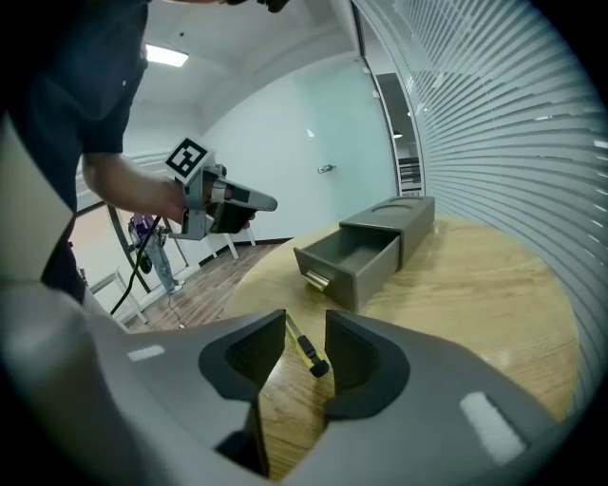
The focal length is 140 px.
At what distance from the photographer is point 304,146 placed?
1.553 meters

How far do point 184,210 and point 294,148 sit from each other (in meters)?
1.812

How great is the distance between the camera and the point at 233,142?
1.901 m

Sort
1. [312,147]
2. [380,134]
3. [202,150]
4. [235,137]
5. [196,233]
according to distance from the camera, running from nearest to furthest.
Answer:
[202,150] < [196,233] < [380,134] < [312,147] < [235,137]

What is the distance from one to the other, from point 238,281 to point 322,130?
2.011 metres

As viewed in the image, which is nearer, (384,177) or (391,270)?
(391,270)

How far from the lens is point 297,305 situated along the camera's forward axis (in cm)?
18.1

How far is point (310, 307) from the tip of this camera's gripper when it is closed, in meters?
0.075

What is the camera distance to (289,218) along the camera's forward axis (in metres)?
2.101

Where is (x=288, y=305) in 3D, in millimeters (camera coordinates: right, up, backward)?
(-23, -88, -184)

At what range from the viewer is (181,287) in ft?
5.594

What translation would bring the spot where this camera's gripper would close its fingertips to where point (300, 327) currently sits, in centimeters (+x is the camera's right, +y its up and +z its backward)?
(0.2, -4.5, -4.2)

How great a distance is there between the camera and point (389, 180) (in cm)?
135.0

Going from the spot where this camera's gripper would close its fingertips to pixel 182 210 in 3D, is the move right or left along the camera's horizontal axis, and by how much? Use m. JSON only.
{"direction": "left", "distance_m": 0.178}

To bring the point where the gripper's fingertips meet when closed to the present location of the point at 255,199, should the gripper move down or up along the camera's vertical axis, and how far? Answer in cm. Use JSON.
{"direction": "up", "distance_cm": 11.4}

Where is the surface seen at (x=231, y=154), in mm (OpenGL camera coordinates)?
(-1215, 1427, -2009)

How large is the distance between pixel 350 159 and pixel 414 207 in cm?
149.2

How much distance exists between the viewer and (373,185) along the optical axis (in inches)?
56.81

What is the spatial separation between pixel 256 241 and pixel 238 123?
6.630 feet

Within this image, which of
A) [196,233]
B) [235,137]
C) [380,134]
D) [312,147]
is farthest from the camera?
[235,137]

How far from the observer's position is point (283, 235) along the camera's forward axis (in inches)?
90.55

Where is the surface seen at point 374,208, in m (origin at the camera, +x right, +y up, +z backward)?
(0.142, 0.066, -0.272)

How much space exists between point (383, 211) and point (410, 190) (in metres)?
1.736

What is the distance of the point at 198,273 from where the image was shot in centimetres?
203.0

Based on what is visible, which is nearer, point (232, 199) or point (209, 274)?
point (232, 199)

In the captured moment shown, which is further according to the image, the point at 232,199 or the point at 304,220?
the point at 304,220

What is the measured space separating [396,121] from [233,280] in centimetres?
272.3
